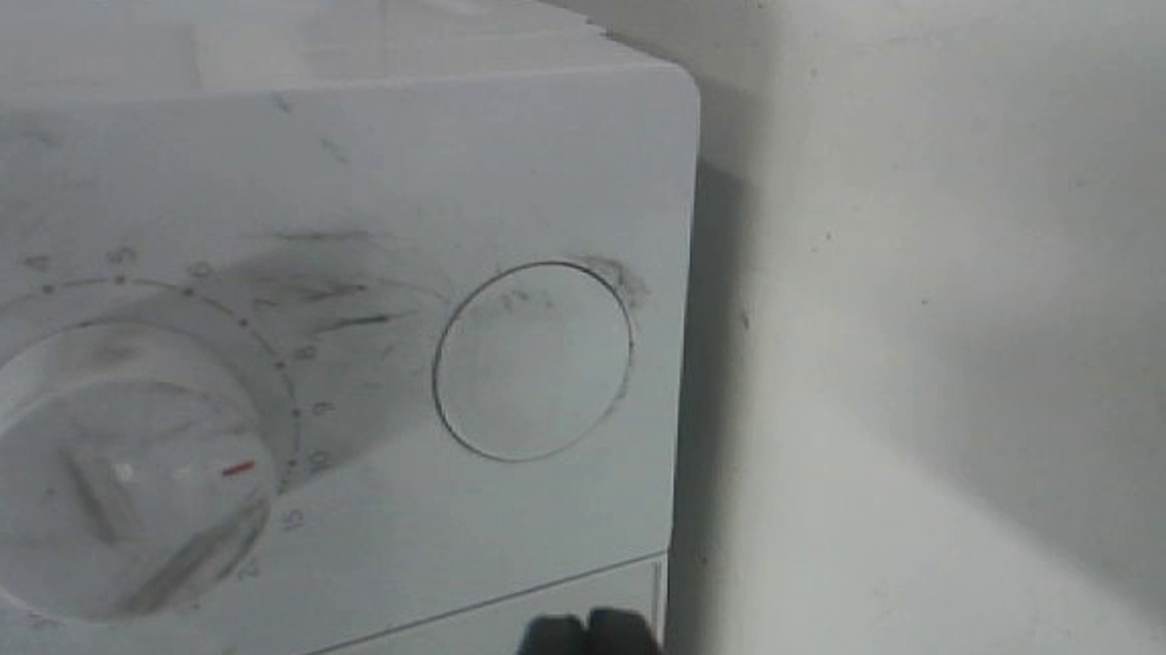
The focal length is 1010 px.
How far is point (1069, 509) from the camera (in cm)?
13.2
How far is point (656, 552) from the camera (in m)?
0.198
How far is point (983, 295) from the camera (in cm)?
13.9
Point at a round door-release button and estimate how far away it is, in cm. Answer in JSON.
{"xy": [534, 361], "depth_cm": 16.6}
